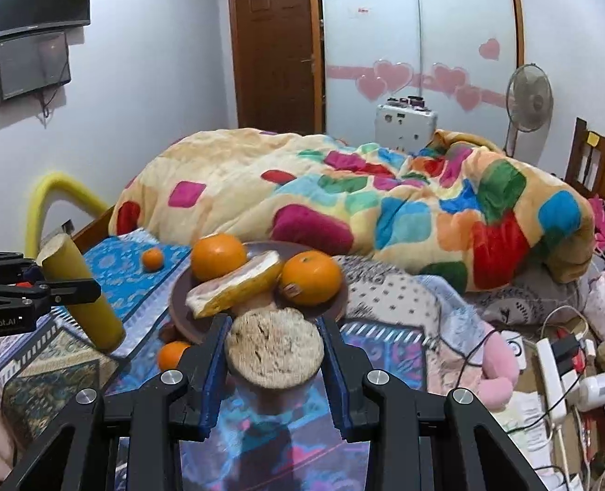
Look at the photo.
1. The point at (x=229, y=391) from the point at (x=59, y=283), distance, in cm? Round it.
About 16 centimeters.
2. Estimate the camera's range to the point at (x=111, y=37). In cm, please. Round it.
About 105 centimeters.
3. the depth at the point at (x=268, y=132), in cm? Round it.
About 108 centimeters.
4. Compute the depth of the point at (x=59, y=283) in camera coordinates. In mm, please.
About 143 millimeters.
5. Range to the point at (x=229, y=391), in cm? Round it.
About 21 centimeters.
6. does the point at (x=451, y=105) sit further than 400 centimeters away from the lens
Nope.
